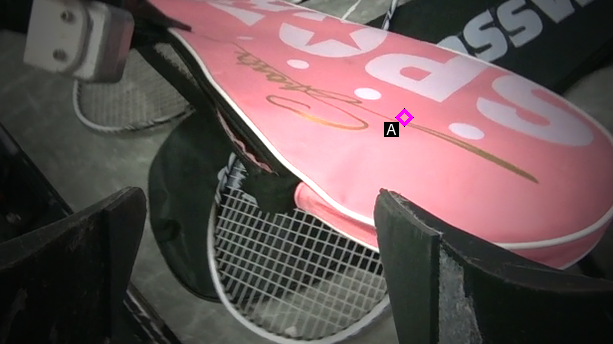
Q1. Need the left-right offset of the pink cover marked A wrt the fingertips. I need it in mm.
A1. 85 right

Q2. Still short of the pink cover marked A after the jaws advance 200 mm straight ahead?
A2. no

